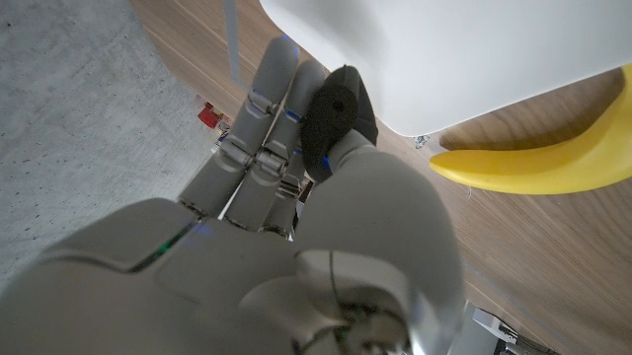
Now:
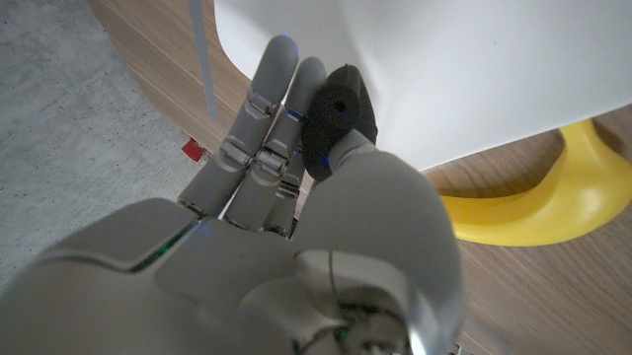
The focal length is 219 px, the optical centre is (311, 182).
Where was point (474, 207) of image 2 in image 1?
[510, 158]
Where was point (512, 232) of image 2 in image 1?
[549, 179]
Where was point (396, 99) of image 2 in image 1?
[444, 46]
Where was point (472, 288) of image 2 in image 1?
[491, 243]
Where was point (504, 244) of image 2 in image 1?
[538, 192]
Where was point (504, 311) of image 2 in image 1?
[520, 263]
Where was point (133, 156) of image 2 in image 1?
[154, 123]
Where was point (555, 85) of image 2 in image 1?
out of view
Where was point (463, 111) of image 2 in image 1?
[517, 55]
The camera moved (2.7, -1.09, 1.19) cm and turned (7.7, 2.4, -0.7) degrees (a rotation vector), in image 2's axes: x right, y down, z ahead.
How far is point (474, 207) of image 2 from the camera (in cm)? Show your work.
Match in image 1: (510, 158)
Lens distortion: small
Corrected for the turn = (510, 158) rotated by (-7.7, -2.4, 0.7) degrees = (493, 190)
Parallax in x = 493 - 474 = 19 px
Pixels from centre = 493 - 311 = 182 px
Depth = (focal length * move right - pixels from centre * move ahead) / parallax = (219 * 2.7 - 182 * 1.19) / 19 = (591.3 - 216.58) / 19 = 374.72 / 19 = 19.7 cm
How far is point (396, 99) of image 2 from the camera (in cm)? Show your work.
Match in image 1: (444, 46)
Lens distortion: small, but non-square pixels can throw off triangulation
Estimated depth ~ 15.8 cm
